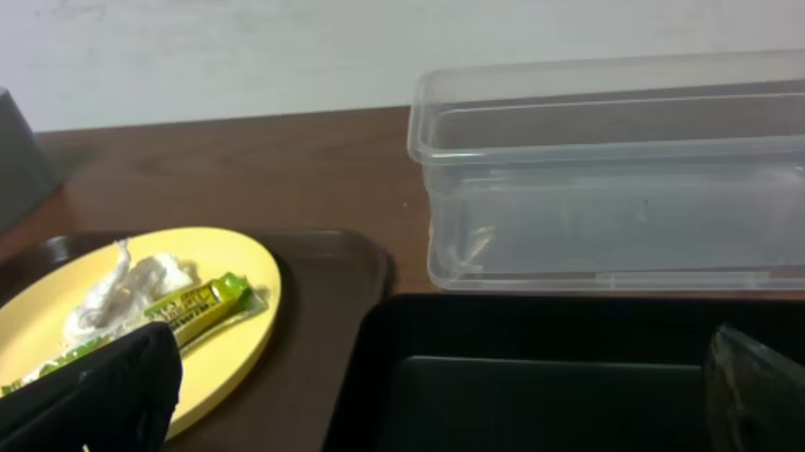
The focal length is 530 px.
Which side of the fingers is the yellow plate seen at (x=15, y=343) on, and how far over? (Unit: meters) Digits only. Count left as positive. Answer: +0.259
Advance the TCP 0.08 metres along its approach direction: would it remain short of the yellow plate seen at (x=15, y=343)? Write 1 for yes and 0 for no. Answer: 1
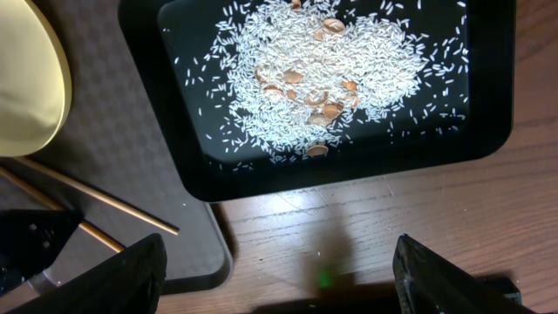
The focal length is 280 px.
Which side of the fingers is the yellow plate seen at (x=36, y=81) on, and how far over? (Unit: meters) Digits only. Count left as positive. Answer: +0.247
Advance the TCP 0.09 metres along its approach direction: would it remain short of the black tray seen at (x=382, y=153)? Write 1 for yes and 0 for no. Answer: 1
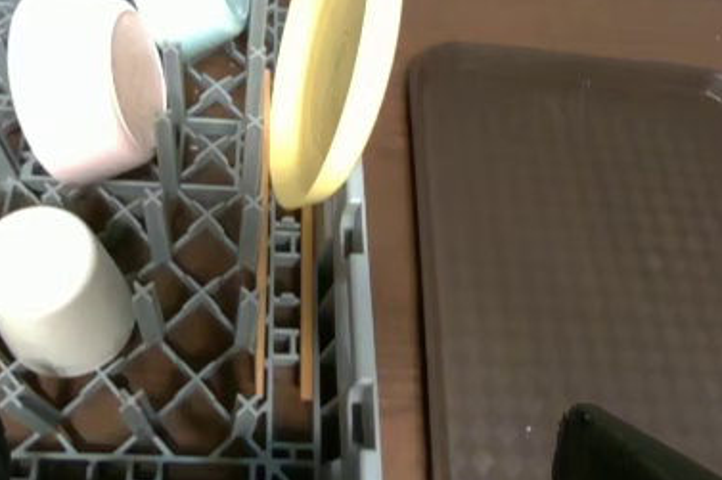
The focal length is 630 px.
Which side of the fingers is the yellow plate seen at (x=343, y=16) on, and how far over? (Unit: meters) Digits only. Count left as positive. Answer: -0.042
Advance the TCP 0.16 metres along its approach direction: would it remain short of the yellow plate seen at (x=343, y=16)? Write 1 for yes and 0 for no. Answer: 1
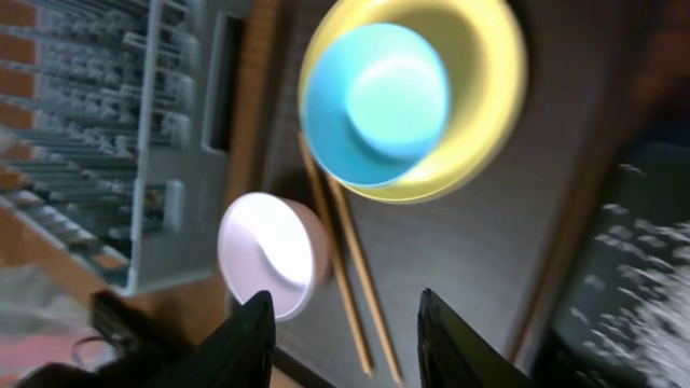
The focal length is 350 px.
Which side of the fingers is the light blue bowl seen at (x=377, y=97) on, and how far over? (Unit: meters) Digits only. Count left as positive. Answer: -0.030
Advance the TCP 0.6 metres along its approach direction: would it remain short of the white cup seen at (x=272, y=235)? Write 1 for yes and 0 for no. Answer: 0
